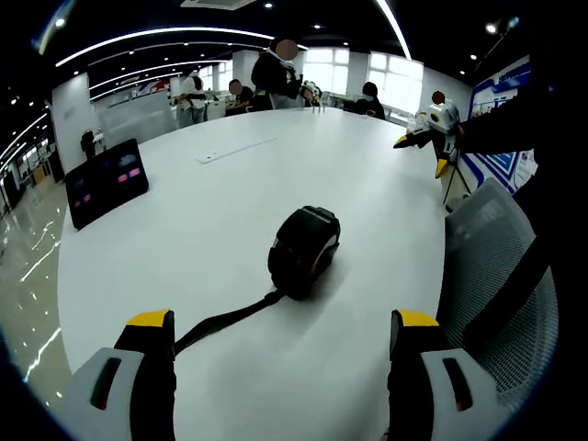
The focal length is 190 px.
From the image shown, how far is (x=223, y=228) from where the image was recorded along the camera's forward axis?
0.290 metres

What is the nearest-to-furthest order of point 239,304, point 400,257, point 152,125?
point 239,304 → point 400,257 → point 152,125

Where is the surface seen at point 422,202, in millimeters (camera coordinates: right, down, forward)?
(326, -51, 394)

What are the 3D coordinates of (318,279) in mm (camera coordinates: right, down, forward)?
(36, 68, 227)

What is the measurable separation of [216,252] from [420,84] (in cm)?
587.5

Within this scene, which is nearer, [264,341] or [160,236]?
[264,341]

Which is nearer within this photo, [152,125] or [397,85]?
[152,125]

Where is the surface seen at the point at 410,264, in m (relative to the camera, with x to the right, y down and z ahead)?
(0.186, 0.063, 0.253)

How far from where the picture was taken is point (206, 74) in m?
4.862

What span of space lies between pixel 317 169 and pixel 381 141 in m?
0.590

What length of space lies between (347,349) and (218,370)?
5.04 inches

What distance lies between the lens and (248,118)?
1.037 m

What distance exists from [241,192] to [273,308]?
0.245 meters

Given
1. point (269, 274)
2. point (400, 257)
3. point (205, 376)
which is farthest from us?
point (400, 257)

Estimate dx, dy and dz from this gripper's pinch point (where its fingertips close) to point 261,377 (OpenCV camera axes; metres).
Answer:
(-0.029, 0.081, 0.019)

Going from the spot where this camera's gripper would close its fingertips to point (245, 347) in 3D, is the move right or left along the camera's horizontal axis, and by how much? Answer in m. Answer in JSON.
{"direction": "left", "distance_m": 0.045}

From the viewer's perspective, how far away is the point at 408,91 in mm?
3534

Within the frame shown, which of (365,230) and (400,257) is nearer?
(400,257)

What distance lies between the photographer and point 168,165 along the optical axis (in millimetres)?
477

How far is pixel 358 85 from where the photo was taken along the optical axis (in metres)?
4.232

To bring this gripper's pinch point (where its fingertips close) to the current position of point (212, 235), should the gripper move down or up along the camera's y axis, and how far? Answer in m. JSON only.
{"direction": "up", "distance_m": 0.040}

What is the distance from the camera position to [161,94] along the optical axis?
2.499 feet

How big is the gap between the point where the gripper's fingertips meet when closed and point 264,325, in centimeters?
8.2

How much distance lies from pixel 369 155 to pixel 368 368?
0.635m

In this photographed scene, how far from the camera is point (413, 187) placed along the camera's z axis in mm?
451

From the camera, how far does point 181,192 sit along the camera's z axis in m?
0.365

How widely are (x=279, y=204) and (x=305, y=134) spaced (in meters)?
0.523
